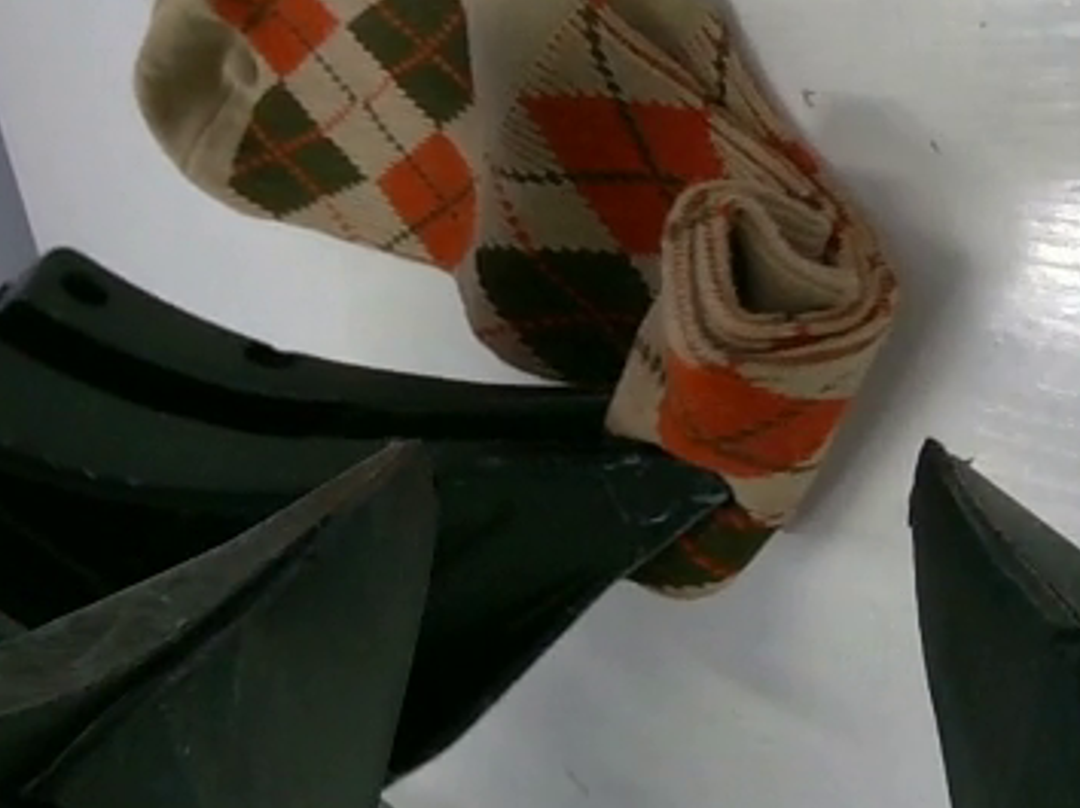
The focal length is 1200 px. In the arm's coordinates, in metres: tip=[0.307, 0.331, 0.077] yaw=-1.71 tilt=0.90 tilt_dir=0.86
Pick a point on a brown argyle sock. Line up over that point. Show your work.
Brown argyle sock: pixel (520, 111)
Where the gripper would land: (975, 331)
Error right in the picture ≈ -0.083 m
Error up in the picture ≈ 0.025 m
Picture right, in the arm's axes = (cos(yaw), sin(yaw)) = (cos(-1.71), sin(-1.71)) = (-0.139, -0.990)
Picture up, in the arm's axes = (-sin(yaw), cos(yaw)) = (0.990, -0.139)
Move = error right × picture right + error up × picture up = -0.083 × (-0.139, -0.990) + 0.025 × (0.990, -0.139) = (0.036, 0.079) m
New position = tip + move = (0.307, 0.331) + (0.036, 0.079) = (0.343, 0.410) m
Length of the move = √(0.036² + 0.079²) = 0.087 m
Lined up before the move (within 0.02 m)? 0.087 ≥ 0.02, so no
